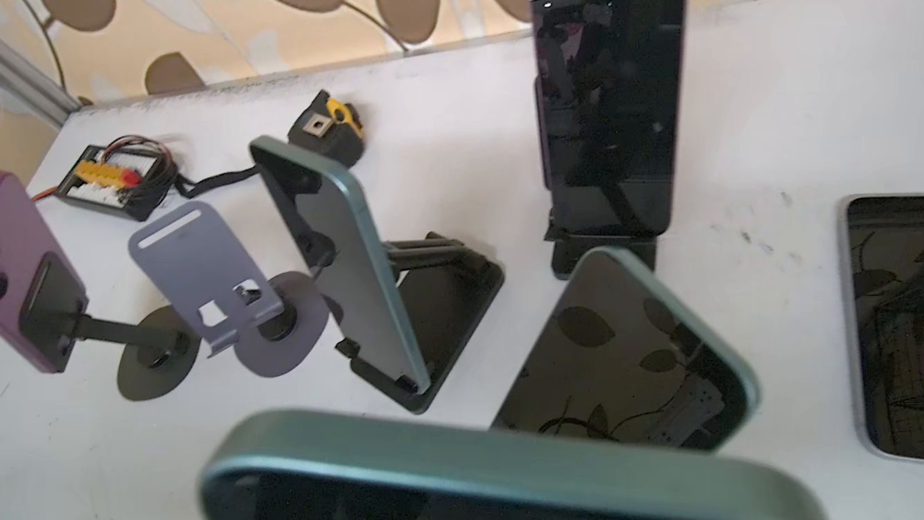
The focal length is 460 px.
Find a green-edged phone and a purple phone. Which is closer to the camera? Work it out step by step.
Green-edged phone: at (631, 373), depth ~ 15.7 cm
Purple phone: at (1, 247), depth ~ 26.8 cm
Comparison: 15.7 < 26.8
Closer to the camera: green-edged phone
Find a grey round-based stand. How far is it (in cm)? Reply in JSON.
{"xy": [268, 356], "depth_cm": 36.7}
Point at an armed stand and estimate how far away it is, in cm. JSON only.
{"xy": [452, 281], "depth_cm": 34.3}
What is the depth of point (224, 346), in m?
0.323
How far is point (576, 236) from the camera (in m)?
0.299
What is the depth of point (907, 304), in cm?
25.8
